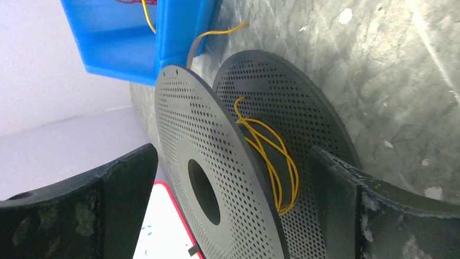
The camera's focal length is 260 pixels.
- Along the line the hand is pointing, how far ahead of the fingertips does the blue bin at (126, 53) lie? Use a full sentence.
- Counting only the direction the gripper points, the blue bin at (126, 53) is ahead of the jaw tips by 5.1 in.
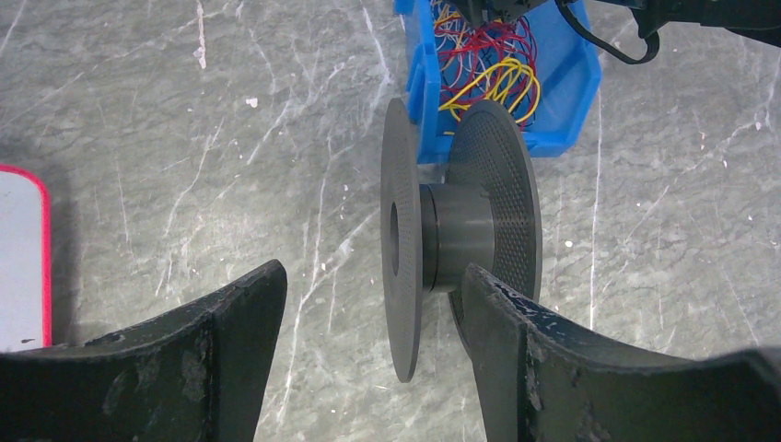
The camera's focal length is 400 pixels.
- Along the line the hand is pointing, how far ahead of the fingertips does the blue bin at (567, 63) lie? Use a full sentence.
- Counting only the direction the gripper points, the blue bin at (567, 63) is ahead of the jaw tips by 10.4 in.
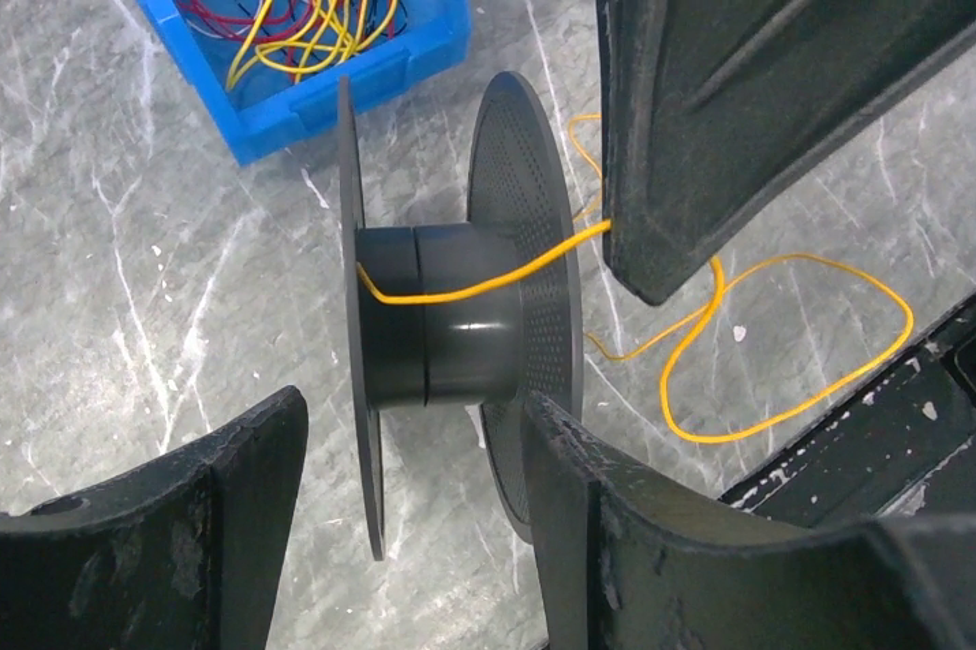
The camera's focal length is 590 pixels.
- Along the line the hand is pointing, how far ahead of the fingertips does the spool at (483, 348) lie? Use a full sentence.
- Counting only the direction the gripper points, the spool at (483, 348) is ahead of the jaw tips by 2.4 in.
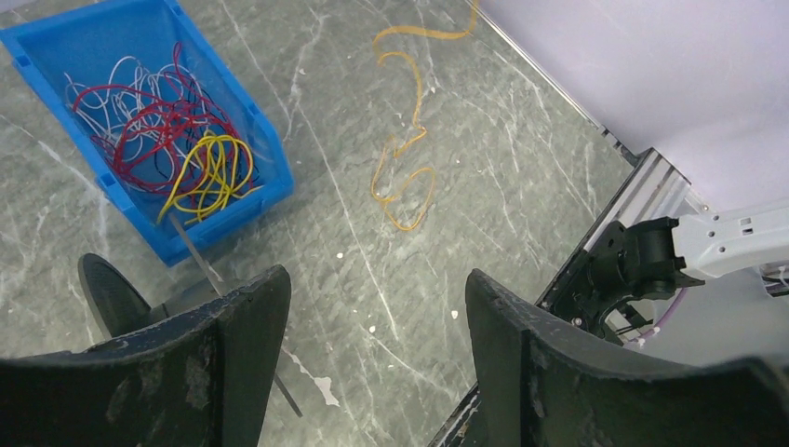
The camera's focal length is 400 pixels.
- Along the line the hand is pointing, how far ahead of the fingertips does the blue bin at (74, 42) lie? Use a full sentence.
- Counting only the direction the gripper points, the blue bin at (74, 42) is ahead of the jaw tips by 11.8 in.
